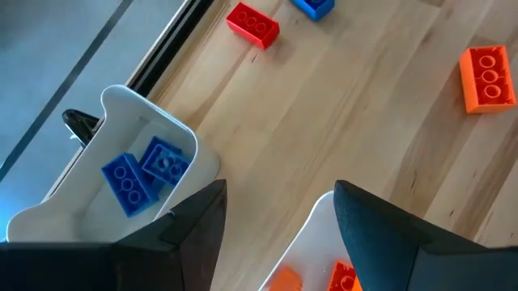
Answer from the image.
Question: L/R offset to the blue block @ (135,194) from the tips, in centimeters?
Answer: left: 15.1 centimeters

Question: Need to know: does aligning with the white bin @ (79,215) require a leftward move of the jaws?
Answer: yes

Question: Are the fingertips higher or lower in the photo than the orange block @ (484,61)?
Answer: lower

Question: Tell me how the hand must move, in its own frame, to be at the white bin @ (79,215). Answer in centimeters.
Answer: left: 24.3 centimeters, down: 14.0 centimeters and forward: 18.6 centimeters

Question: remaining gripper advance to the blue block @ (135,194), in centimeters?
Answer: approx. 15.9 centimeters

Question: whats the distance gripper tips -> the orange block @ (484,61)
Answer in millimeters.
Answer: approx. 286 millimeters

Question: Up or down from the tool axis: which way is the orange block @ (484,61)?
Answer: up

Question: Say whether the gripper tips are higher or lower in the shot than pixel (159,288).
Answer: higher

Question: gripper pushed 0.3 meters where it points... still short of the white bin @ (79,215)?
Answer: no

